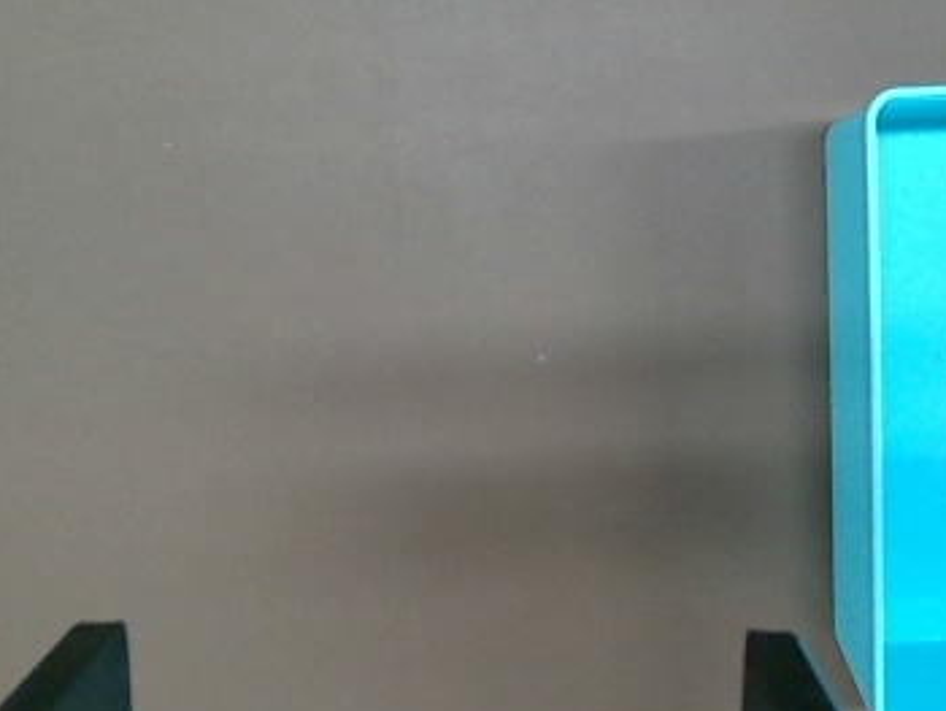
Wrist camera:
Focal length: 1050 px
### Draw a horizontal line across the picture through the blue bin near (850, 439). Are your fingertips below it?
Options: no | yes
yes

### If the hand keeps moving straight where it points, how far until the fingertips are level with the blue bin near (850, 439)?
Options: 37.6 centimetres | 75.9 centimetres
37.6 centimetres

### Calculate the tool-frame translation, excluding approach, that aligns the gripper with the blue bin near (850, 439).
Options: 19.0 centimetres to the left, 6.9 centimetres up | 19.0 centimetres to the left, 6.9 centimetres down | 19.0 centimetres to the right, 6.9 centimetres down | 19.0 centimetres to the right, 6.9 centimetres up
19.0 centimetres to the right, 6.9 centimetres down

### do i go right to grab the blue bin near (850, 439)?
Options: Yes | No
Yes

